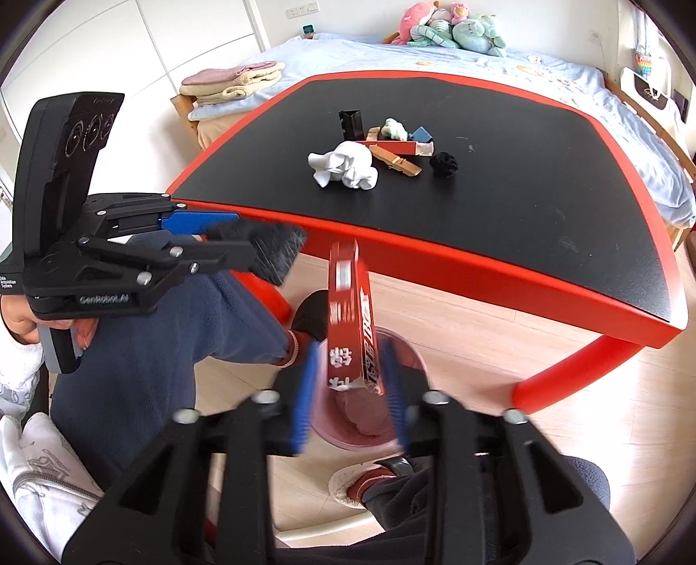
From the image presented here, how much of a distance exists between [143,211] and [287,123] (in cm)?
31.3

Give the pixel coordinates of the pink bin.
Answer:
[370,421]

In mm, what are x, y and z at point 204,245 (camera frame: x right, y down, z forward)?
(-75, -19, 126)

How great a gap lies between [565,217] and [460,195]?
108 millimetres

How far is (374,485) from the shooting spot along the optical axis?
0.327 m

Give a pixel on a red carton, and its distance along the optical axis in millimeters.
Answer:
(348, 326), 127 millimeters

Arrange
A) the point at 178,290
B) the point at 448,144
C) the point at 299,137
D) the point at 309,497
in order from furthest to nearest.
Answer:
the point at 309,497 → the point at 299,137 → the point at 448,144 → the point at 178,290

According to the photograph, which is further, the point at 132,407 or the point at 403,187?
the point at 403,187

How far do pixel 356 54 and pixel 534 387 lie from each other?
138.0 cm

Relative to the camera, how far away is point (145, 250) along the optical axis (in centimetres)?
10.4

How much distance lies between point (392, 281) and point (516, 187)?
524 mm

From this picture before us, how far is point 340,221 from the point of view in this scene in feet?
0.724

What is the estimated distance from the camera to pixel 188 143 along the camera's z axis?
125.2cm

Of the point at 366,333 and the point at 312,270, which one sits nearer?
the point at 366,333

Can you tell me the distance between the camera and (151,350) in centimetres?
18.4

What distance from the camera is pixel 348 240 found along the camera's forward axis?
219mm

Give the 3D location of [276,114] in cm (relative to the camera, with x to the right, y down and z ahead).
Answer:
(-12.8, -30.3, 40.6)

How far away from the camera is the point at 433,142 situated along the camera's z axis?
0.880 ft

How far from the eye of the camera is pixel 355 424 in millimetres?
525
